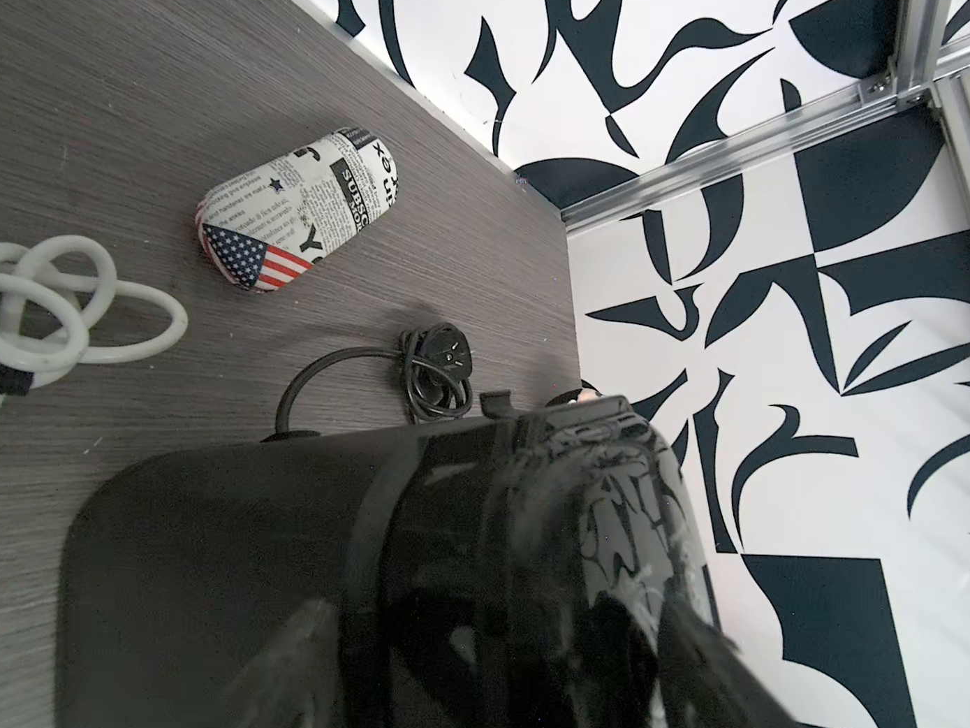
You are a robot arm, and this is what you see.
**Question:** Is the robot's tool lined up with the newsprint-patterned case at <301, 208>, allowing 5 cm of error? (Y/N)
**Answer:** N.

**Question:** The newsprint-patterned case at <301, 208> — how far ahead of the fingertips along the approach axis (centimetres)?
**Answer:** ~23 cm.

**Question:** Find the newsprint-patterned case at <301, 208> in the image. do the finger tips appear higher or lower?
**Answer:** Lower.

